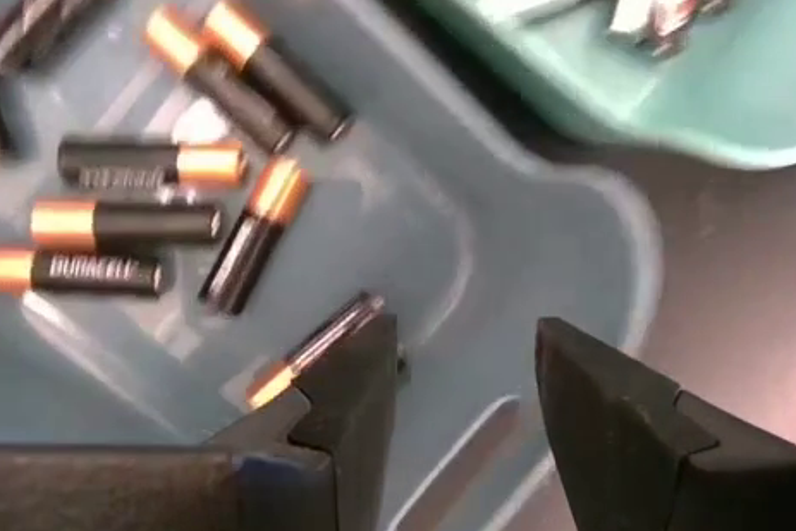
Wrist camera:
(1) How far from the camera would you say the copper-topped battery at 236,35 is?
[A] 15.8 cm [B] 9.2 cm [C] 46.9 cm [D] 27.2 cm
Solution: A
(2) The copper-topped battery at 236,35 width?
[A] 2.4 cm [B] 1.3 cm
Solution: B
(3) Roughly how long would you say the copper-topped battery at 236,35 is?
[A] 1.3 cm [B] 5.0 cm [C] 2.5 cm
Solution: B
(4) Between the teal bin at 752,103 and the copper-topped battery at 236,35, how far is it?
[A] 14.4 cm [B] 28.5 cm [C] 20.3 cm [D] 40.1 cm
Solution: A
